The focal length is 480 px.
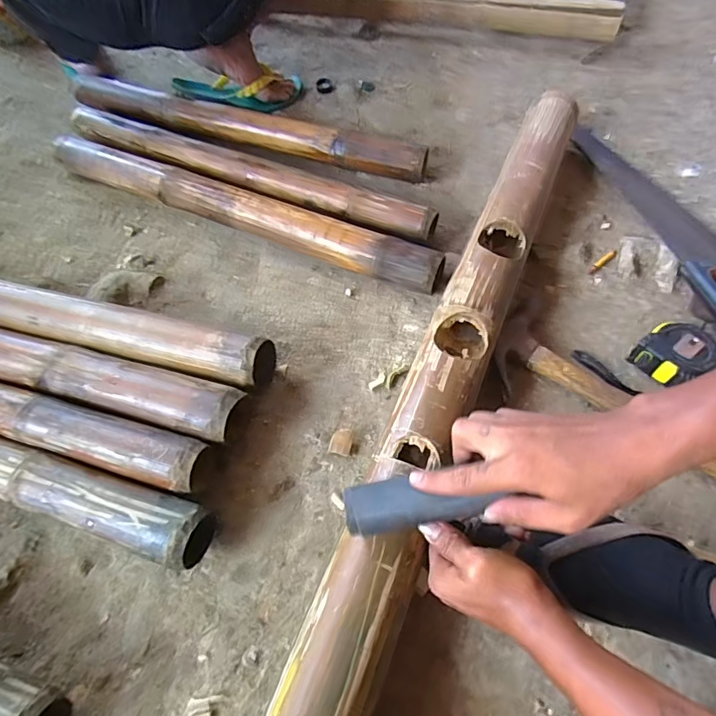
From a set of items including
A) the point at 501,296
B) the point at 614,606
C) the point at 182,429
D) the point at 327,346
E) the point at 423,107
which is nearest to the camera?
the point at 614,606

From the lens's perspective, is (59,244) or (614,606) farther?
(59,244)

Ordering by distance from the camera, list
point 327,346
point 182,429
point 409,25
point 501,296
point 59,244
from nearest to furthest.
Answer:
point 182,429, point 501,296, point 327,346, point 59,244, point 409,25

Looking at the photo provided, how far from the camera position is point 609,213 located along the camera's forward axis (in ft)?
2.368

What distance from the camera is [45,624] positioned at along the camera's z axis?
0.461m

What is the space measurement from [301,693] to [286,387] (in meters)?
0.307

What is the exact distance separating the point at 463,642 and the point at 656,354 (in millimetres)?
384

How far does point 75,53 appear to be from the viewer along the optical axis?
752 millimetres

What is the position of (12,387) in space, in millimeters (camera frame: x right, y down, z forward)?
(-392, 33, 543)

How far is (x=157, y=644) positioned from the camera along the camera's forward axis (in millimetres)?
440

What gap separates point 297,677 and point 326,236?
1.630ft

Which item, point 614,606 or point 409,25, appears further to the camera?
point 409,25

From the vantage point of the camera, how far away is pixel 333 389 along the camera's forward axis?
570 millimetres

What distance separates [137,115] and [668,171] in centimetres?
90.1

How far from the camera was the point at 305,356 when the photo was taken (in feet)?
1.954

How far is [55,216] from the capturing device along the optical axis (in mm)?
760

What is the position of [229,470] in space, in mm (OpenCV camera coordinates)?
(-137, 120, 510)

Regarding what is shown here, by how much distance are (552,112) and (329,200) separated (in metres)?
0.353

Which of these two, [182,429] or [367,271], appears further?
[367,271]

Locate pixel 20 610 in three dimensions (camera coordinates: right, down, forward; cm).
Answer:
(-32.7, 24.5, 46.3)

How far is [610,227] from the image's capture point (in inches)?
27.77

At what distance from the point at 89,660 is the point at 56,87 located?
1011 millimetres

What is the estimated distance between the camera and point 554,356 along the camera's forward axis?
57.1 centimetres
